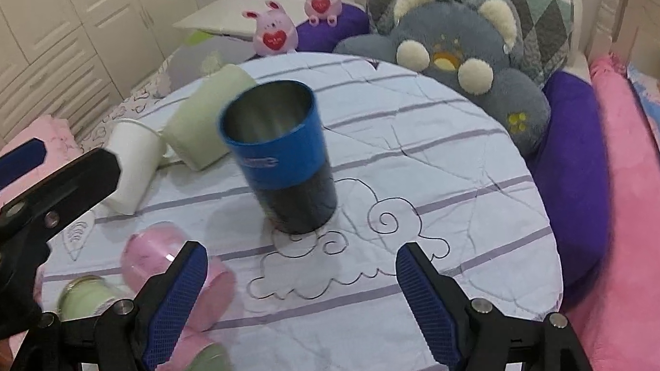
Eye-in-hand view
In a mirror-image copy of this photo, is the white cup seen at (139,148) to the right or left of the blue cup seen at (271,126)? right
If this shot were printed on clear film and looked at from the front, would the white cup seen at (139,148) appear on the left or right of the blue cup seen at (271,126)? left
